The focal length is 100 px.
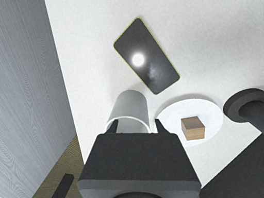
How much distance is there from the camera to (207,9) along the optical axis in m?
0.169

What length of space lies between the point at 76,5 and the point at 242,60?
33.6cm

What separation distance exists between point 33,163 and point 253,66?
3.192 feet

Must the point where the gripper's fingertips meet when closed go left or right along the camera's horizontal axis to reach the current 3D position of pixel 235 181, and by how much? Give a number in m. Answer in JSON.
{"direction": "right", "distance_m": 0.468}

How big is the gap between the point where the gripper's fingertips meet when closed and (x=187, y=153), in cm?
32.0

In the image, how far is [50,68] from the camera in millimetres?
590

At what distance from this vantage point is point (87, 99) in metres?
0.275

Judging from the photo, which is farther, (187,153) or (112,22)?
(187,153)

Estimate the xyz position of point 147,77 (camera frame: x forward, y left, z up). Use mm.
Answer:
(225, -35, 49)

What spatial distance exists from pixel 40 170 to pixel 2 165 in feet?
0.841

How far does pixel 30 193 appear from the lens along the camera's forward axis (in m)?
0.562

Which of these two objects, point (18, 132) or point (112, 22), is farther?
point (18, 132)

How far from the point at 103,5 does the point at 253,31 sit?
10.65 inches

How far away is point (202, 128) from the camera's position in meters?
0.239

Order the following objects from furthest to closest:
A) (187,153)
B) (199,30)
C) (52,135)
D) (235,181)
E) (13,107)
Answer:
(52,135), (235,181), (13,107), (187,153), (199,30)

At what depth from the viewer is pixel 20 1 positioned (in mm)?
408

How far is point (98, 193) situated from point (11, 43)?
0.627 m

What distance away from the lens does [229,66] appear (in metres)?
0.211

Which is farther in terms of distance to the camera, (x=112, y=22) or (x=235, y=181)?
(x=235, y=181)

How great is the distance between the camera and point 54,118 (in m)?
0.672

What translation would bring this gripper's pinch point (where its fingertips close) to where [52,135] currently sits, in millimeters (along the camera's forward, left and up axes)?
(506, 541, -205)

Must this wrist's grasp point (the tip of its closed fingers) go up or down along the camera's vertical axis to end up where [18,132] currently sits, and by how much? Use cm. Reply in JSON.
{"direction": "down", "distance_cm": 11.8}

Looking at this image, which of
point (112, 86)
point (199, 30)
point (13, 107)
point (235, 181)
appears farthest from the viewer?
point (235, 181)

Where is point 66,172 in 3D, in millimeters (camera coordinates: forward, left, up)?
(1795, 1167, -1305)

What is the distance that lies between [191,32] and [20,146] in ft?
2.586

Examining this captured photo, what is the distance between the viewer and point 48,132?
25.15 inches

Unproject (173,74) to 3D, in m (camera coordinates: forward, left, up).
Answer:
(0.218, -0.091, 0.054)
